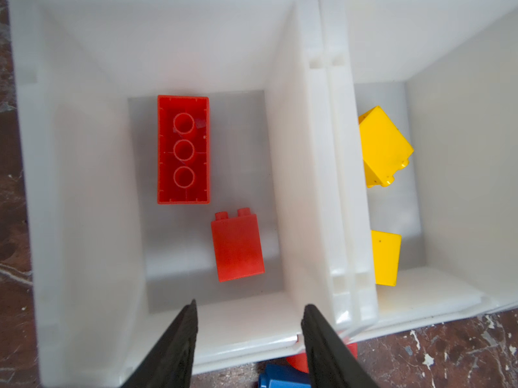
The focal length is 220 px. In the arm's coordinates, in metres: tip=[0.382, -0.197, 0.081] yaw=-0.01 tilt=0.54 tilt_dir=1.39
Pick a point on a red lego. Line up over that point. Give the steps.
Red lego: at (235, 232)
Where the gripper would land: (239, 279)
Offset right in the picture ~ -0.002 m
Offset up in the picture ~ 0.030 m
Picture right, in the arm's axes = (cos(yaw), sin(yaw)) = (cos(-0.01), sin(-0.01)) = (1.000, -0.010)
Picture up, in the arm's axes = (-sin(yaw), cos(yaw)) = (0.010, 1.000)
Move = offset right * picture right + offset up * picture up = -0.002 * (1.000, -0.010) + 0.030 * (0.010, 1.000) = (-0.002, 0.030) m
New position = tip + move = (0.382, -0.197) + (-0.002, 0.030) = (0.380, -0.167) m
Length of the move = sqrt((-0.002)**2 + 0.030**2) = 0.030 m
Already lined up (within 0.02 m)? 0.030 >= 0.02, so no
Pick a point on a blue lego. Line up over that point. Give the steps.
Blue lego: at (287, 375)
Where the gripper would land: (239, 279)
Offset right in the picture ~ 0.036 m
Offset up in the picture ~ -0.069 m
Picture right, in the arm's axes = (cos(yaw), sin(yaw)) = (cos(-0.01), sin(-0.01)) = (1.000, -0.010)
Picture up, in the arm's axes = (-sin(yaw), cos(yaw)) = (0.010, 1.000)
Move = offset right * picture right + offset up * picture up = 0.036 * (1.000, -0.010) + (-0.069) * (0.010, 1.000) = (0.035, -0.069) m
New position = tip + move = (0.382, -0.197) + (0.035, -0.069) = (0.417, -0.266) m
Length of the move = sqrt(0.035**2 + (-0.069)**2) = 0.077 m
Already lined up (within 0.02 m)? 0.077 >= 0.02, so no
